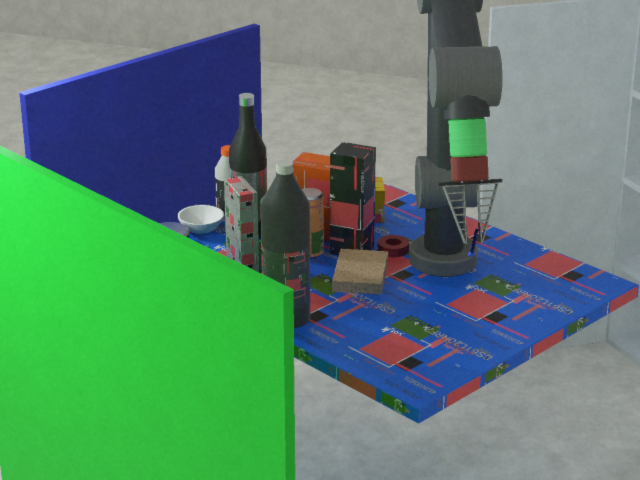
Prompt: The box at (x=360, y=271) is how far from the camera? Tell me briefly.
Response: Depth: 2.84 m.

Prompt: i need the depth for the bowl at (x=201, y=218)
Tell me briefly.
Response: 3.09 m or so.

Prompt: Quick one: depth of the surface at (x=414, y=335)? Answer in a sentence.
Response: I'd say 2.67 m.

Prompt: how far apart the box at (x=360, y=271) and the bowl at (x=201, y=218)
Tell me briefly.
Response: About 0.42 m apart.

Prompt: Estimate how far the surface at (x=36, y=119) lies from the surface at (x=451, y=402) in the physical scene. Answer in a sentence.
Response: It's about 1.12 m.

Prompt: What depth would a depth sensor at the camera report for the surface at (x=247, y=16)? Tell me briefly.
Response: 6.06 m or so.

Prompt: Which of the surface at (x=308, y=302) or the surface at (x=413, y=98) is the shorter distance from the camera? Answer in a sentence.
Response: That's the surface at (x=308, y=302).

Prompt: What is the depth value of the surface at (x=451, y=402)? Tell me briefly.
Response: Approximately 2.51 m.

